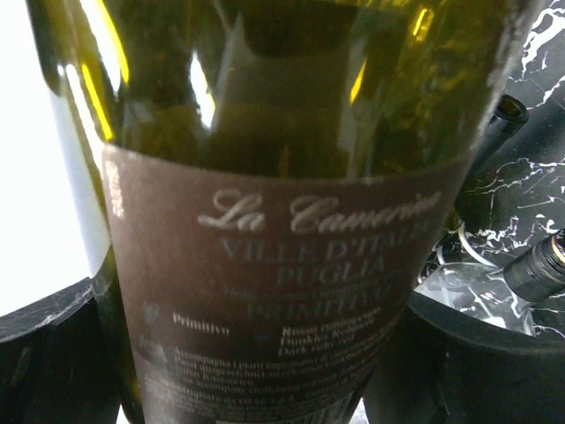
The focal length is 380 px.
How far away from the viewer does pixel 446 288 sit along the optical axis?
1.016 feet

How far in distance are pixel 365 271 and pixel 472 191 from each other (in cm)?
33.1

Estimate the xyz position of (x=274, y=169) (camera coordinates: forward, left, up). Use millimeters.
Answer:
(50, 1, 6)

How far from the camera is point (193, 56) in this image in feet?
0.151

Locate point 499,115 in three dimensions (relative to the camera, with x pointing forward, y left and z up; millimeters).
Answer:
(260, -140, 63)

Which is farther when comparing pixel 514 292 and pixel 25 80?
pixel 25 80

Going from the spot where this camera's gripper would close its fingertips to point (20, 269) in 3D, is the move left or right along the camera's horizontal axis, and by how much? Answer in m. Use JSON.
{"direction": "left", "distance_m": 0.349}

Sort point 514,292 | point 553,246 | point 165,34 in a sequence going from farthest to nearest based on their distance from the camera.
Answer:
1. point 514,292
2. point 553,246
3. point 165,34

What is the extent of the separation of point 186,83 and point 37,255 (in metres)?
0.574

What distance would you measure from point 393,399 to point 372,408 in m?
0.019

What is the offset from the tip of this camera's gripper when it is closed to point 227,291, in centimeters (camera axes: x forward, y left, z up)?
(-9.1, -0.8, 0.7)

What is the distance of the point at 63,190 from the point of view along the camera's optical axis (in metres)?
0.519

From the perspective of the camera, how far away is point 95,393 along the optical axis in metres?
0.097

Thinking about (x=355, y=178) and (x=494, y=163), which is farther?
(x=494, y=163)

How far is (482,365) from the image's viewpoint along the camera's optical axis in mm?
64

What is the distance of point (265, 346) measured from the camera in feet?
0.207

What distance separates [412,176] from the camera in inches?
2.23

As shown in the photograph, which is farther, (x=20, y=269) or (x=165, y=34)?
(x=20, y=269)

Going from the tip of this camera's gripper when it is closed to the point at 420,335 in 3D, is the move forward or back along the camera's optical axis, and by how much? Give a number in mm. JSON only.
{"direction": "back", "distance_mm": 62}

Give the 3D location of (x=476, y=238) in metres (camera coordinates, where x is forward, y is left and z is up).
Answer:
(0.359, -0.173, -0.024)

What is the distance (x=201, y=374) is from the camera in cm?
6.7

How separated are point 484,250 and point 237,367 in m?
0.343

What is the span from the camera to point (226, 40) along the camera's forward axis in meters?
0.046

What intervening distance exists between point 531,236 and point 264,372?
312 millimetres

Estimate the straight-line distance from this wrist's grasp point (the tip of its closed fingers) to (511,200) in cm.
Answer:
26.2

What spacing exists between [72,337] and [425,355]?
0.259 ft

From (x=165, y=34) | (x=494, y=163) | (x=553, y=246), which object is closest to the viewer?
(x=165, y=34)
